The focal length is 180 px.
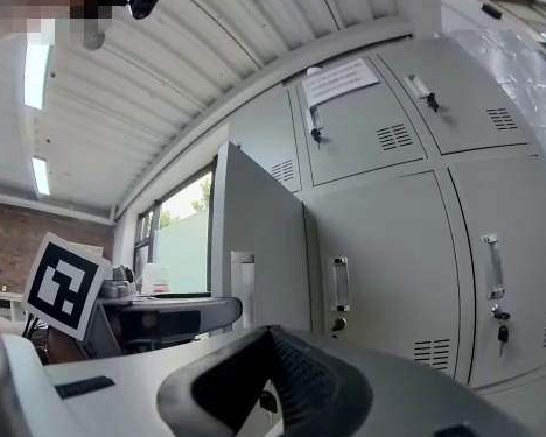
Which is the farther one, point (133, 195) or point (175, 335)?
point (133, 195)

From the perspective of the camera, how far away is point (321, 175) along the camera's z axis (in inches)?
16.04

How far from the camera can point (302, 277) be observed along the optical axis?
0.33m

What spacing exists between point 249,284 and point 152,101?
2.06 metres

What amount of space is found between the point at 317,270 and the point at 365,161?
0.26 m

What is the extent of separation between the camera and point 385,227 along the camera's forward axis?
301 mm

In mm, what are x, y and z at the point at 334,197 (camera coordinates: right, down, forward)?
(134, -47, 376)

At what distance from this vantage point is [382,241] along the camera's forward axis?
297 mm

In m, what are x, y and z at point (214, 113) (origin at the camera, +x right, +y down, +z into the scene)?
(-0.537, -0.977, 1.485)

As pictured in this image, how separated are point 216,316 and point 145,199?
10.705 ft

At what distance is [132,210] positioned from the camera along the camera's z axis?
113.96 inches

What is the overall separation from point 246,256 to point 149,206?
3473 millimetres

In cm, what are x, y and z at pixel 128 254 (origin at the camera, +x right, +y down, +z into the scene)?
(-271.7, 62.0, 273.1)

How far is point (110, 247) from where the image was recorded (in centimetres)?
297.0

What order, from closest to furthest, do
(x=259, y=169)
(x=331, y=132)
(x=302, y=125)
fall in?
(x=259, y=169)
(x=331, y=132)
(x=302, y=125)

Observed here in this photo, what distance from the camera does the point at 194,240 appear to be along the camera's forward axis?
186.1cm

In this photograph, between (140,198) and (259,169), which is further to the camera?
(140,198)

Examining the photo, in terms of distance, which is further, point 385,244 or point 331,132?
point 331,132

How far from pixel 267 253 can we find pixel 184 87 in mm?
1839

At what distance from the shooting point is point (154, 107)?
1450 mm

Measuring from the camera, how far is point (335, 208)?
0.37m

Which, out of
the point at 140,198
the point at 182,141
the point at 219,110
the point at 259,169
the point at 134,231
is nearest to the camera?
the point at 259,169

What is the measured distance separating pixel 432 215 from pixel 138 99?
222.8 centimetres
